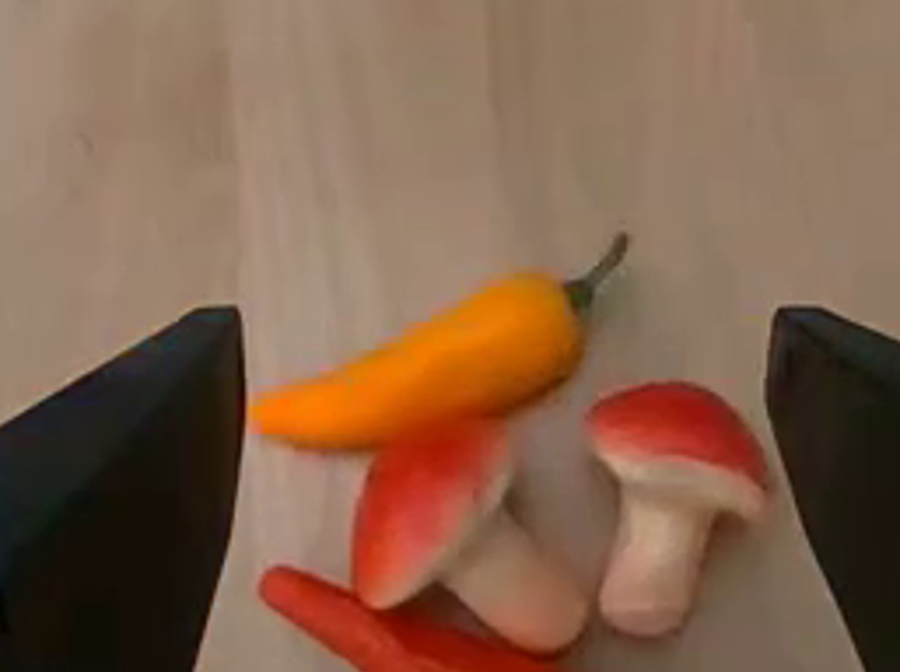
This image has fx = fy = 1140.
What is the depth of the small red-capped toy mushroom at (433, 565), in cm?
15.6
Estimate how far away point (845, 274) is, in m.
0.179
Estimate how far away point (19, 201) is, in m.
0.199
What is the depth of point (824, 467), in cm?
9.7
